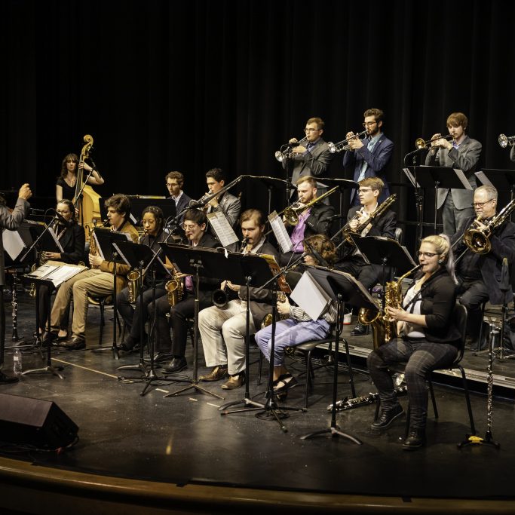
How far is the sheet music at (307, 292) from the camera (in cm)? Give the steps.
Endpoints: (297, 281), (325, 312)
Actual size ≈ 24.9 cm
Size in pixels = sqrt((325 - 297)^2 + (312 - 281)^2) = 42 px
Focal length ≈ 820 px
Depth = focal length * actual size / size in pixels = 820 * 24.9 / 42 = 486.1 cm
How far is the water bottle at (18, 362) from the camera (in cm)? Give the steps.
Endpoints: (17, 349), (17, 374)
Actual size ≈ 19.8 cm
Size in pixels = 374 - 349 = 25 px
Depth = focal length * actual size / size in pixels = 820 * 19.8 / 25 = 649.4 cm
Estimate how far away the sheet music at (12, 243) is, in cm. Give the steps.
Endpoints: (13, 230), (13, 261)
Actual size ≈ 25.4 cm
Size in pixels = 261 - 230 = 31 px
Depth = focal length * actual size / size in pixels = 820 * 25.4 / 31 = 671.9 cm
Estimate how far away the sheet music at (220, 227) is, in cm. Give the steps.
Endpoints: (212, 212), (232, 245)
Actual size ≈ 27.3 cm
Size in pixels = sqrt((232 - 212)^2 + (245 - 212)^2) = 39 px
Depth = focal length * actual size / size in pixels = 820 * 27.3 / 39 = 574.0 cm
